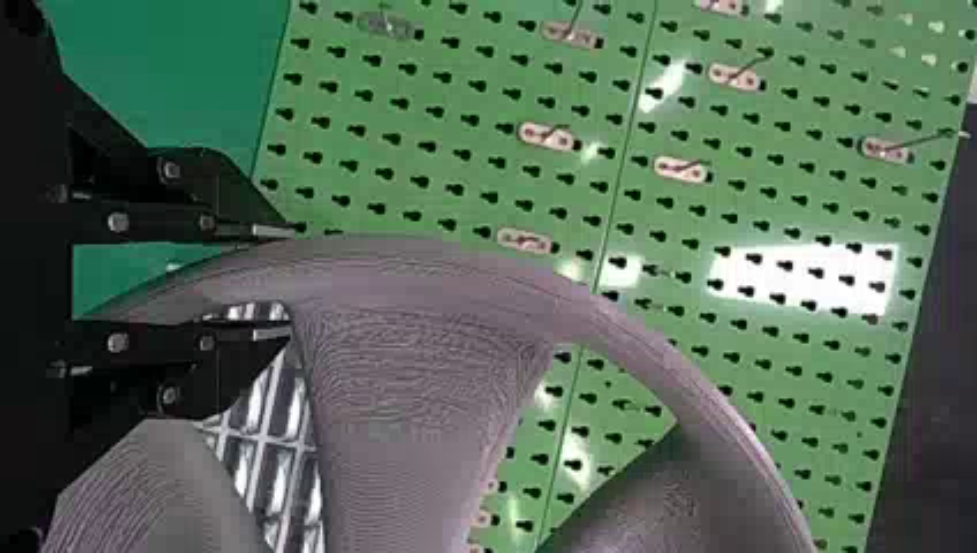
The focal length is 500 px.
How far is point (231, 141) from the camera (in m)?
0.547
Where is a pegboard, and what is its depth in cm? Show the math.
Location: (763, 259)
Opposite edges: (265, 131), (923, 281)
Apparent size = sqrt((923 - 265)^2 + (281 - 131)^2) = 675 px
True size: about 85.7 cm
Distance = focal length * true size / apparent size = 500 * 85.7 / 675 = 63.5 cm
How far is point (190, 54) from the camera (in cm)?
47.9
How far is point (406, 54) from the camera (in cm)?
60.2
